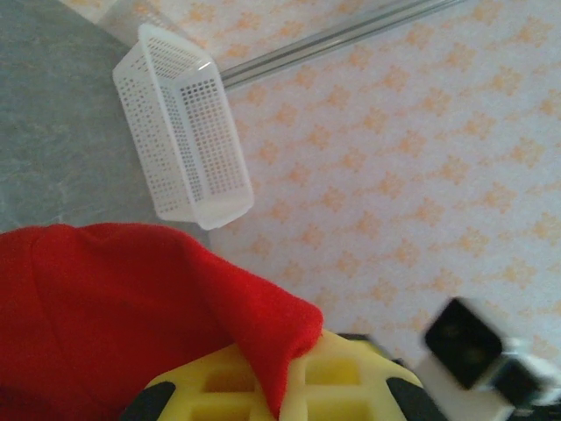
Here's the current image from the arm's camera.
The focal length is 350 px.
the basket major axis length = 34.5 centimeters
the basket camera range = 74.0 centimeters
the red fabric distance to camera = 9.6 centimeters
